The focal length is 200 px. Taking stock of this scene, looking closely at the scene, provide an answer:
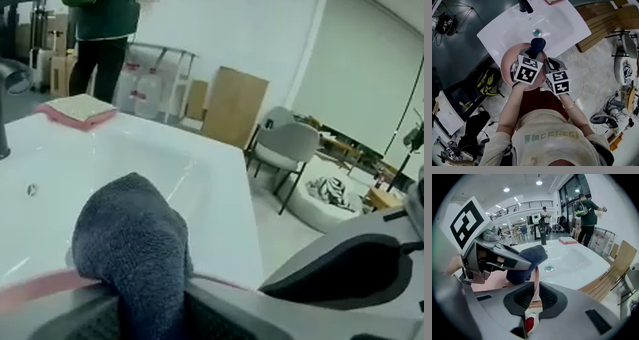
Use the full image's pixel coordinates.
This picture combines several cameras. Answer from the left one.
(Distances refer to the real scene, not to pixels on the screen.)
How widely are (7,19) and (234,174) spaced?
176.88 inches

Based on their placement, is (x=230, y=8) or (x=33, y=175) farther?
(x=230, y=8)

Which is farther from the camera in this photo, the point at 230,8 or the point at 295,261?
the point at 230,8

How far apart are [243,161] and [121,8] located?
5.014ft

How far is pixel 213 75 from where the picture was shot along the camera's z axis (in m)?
2.498

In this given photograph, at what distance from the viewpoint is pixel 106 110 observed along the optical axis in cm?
37.5

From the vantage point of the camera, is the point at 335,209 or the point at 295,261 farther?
the point at 335,209

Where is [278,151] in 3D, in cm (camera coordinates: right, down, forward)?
(51.2, -14.0, 162.3)

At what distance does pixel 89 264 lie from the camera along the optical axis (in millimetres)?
83

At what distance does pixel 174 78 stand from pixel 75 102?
191.3 cm

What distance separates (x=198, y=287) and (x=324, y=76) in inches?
122.37

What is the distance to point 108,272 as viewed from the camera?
80 mm

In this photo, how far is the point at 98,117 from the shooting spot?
340 mm

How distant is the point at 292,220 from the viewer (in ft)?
6.122

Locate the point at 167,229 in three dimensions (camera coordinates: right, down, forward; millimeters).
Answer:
(-22, 30, 100)

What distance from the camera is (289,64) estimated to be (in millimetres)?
2457

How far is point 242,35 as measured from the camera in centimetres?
230.9
